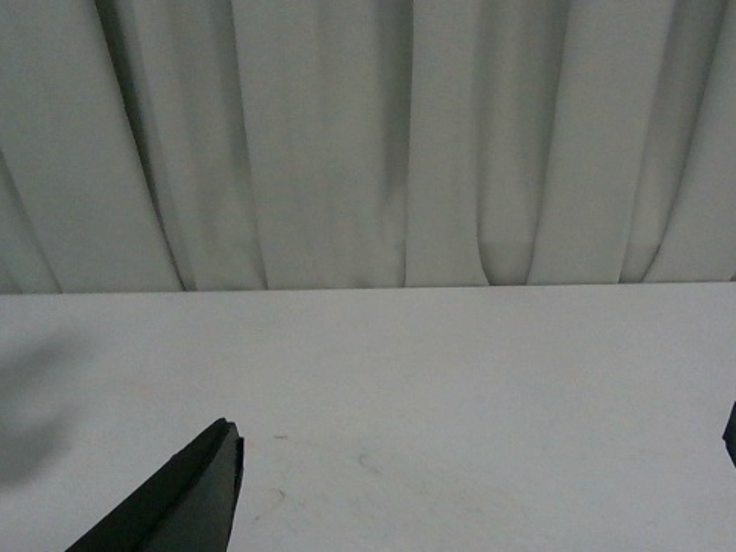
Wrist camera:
How far is pixel <353, 186> from me, looking through this camera in centimetres? Answer: I'd say 56.6cm.
So how far away from us is pixel <326, 377> in this picture in centimetres? Answer: Roughly 52.3cm.
Along the camera's depth axis, how much farther is pixel <359, 339> than pixel <575, 414> in centimetres? Answer: 10.1cm more distance.
From the camera, how far is pixel <499, 387> in centimetres? Answer: Pixel <499, 387> sits about 50.1cm away.
